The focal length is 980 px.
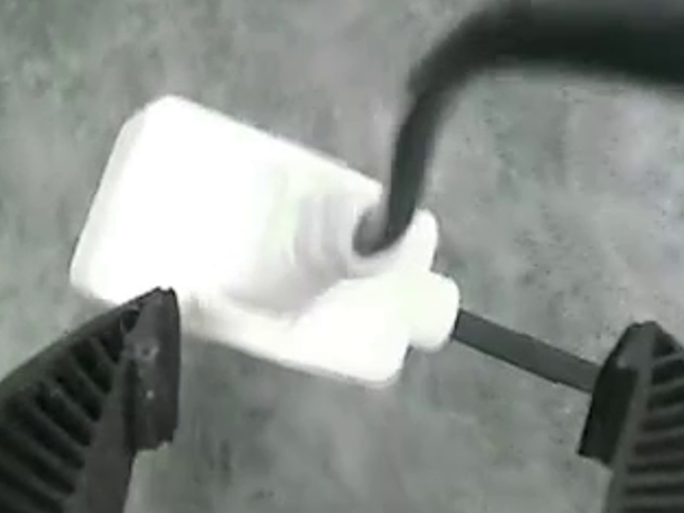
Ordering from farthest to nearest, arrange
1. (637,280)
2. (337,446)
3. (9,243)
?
(637,280) → (337,446) → (9,243)

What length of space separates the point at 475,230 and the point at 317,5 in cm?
4.7

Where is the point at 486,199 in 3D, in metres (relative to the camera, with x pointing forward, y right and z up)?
(0.174, 0.025, 0.010)

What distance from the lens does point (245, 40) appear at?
0.16 metres

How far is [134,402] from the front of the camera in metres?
0.11

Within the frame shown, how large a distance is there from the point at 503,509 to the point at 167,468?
0.196ft

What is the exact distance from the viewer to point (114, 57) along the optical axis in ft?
0.49

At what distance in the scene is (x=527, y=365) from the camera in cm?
17.8

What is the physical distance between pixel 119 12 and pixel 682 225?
0.362ft

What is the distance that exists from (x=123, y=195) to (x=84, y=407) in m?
0.04

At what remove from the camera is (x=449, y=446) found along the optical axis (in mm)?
172

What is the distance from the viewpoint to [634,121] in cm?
18.5

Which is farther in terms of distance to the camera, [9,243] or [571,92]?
[571,92]

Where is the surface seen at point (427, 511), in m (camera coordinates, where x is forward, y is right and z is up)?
(0.171, 0.014, -0.042)

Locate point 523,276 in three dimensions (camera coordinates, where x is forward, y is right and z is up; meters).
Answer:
(0.177, 0.032, -0.003)

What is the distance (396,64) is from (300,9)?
0.02m

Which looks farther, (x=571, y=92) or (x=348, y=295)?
(x=571, y=92)

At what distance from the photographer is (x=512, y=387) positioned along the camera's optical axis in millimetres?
177

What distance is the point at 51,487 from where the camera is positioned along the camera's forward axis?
0.09m

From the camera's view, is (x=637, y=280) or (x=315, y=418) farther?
(x=637, y=280)

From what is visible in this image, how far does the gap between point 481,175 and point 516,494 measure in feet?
0.18

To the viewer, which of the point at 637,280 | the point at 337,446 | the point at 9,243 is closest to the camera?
the point at 9,243

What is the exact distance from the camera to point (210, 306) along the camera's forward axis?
138mm
